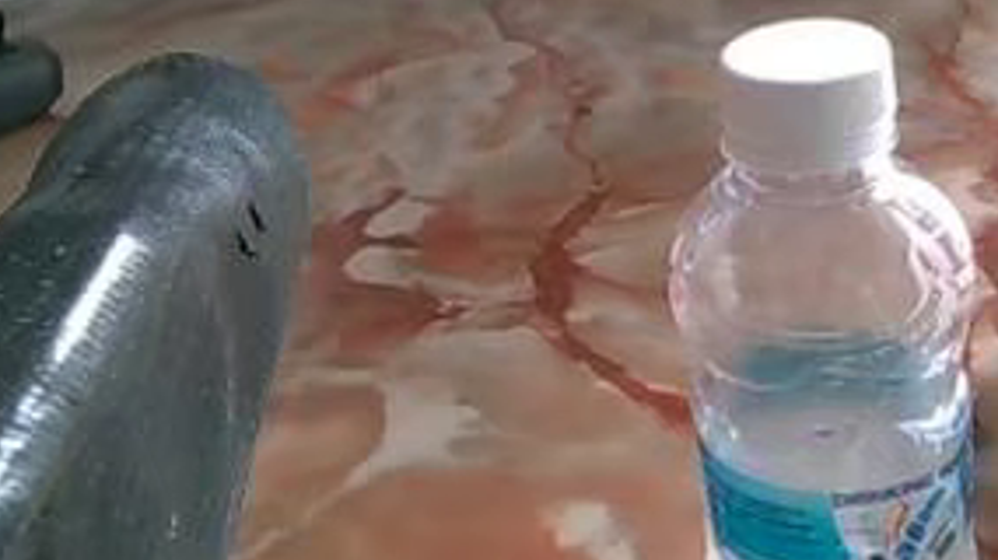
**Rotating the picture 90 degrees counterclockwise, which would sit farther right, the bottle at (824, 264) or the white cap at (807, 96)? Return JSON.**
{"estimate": "the bottle"}

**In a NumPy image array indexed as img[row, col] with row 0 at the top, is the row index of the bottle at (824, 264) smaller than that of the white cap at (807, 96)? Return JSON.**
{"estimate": "no"}

